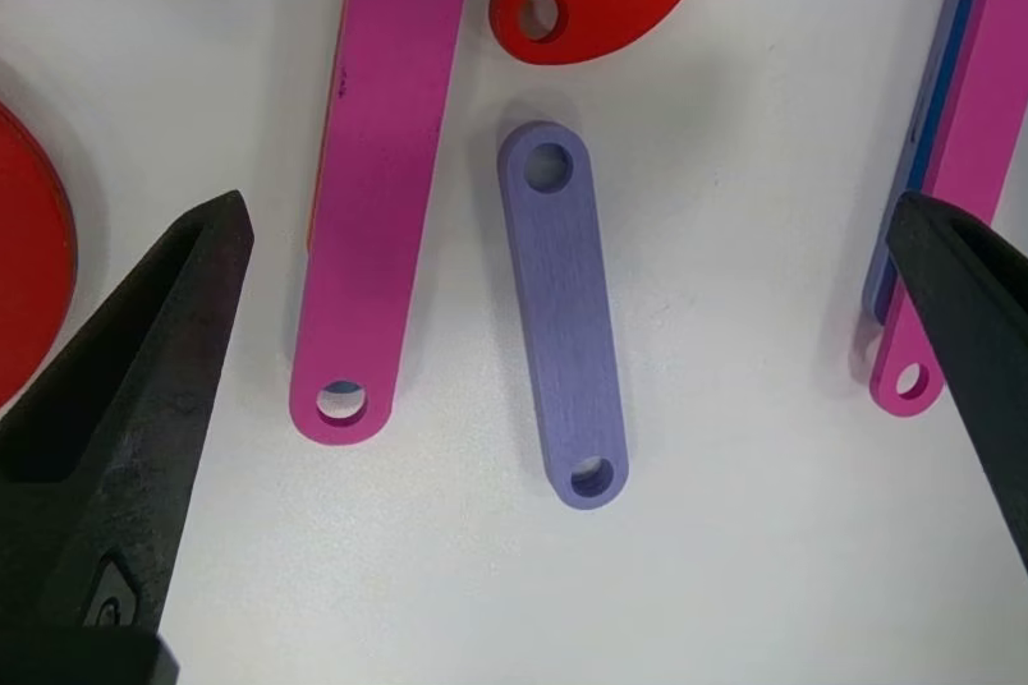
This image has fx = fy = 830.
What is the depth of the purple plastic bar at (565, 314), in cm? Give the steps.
Real size ~ 1.8 cm
Opposite edges: (522, 321), (608, 308)
Size in the image = sqrt((608 - 522)**2 + (321 - 308)**2) = 87 px
Distance from the camera = focal length * real size / size in the image = 830 * 1.8 / 87 = 17.2 cm
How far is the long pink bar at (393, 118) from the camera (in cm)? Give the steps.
Real size ~ 2.0 cm
Opposite edges: (329, 108), (440, 126)
Size in the image = sqrt((440 - 329)**2 + (126 - 108)**2) = 112 px
Distance from the camera = focal length * real size / size in the image = 830 * 2.0 / 112 = 14.8 cm
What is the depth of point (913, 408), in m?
0.200
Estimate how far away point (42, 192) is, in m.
0.137
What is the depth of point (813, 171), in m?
0.187
